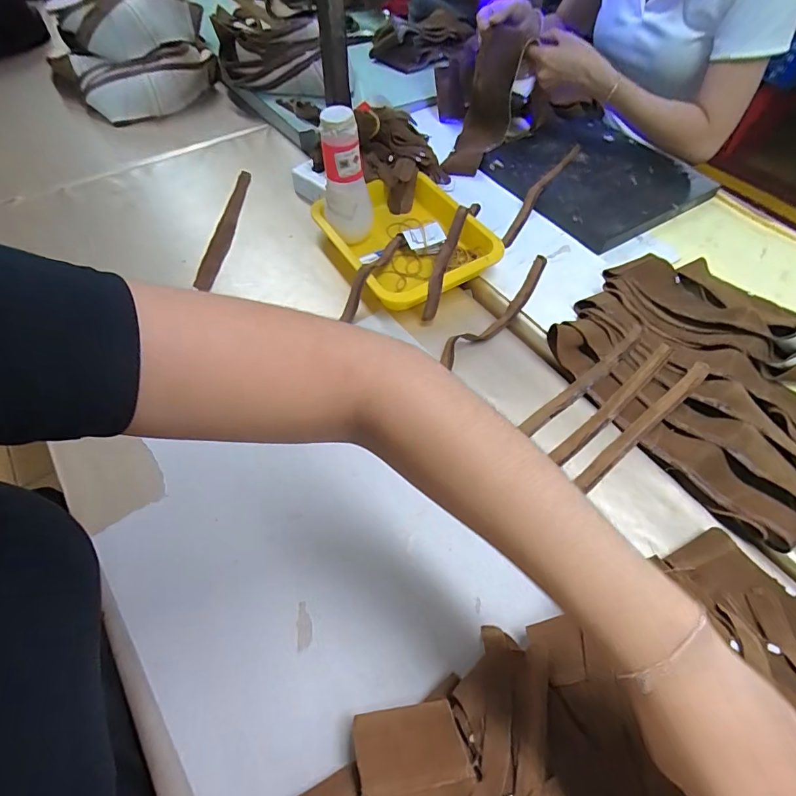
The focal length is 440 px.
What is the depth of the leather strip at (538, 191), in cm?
72.6
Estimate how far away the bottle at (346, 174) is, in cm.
59.8
